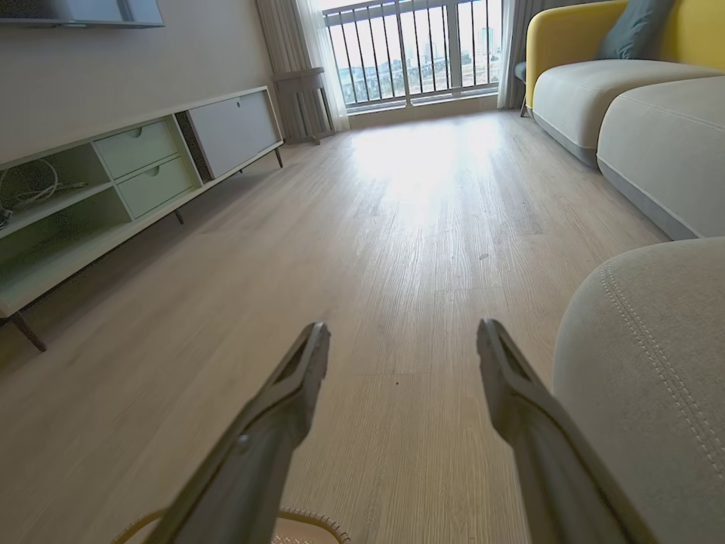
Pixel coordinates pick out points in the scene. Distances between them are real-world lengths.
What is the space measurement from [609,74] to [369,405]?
5.103 ft

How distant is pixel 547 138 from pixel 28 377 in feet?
7.750

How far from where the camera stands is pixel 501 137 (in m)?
2.170

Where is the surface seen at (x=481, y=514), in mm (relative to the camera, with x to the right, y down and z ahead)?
(162, 332, 495)

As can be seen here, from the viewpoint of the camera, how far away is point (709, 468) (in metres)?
0.190

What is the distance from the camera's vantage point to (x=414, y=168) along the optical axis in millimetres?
1987

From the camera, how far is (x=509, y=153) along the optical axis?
1.871 metres

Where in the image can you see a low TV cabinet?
(67,204)

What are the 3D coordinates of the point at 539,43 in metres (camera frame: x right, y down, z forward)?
(1.076, -1.396, 2.153)

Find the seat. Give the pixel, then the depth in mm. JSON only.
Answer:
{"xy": [711, 363], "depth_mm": 224}

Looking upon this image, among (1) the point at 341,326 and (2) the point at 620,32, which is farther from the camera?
(2) the point at 620,32

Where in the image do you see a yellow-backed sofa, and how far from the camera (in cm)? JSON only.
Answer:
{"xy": [671, 45], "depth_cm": 152.6}

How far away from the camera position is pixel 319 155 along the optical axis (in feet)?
8.864

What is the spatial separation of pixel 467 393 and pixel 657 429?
0.451 metres

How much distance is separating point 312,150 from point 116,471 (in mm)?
2544

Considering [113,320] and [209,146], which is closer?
[113,320]

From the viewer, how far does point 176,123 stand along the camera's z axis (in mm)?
1648

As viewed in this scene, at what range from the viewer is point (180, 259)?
1548 millimetres

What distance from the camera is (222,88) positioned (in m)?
2.442

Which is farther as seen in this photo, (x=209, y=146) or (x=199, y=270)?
(x=209, y=146)
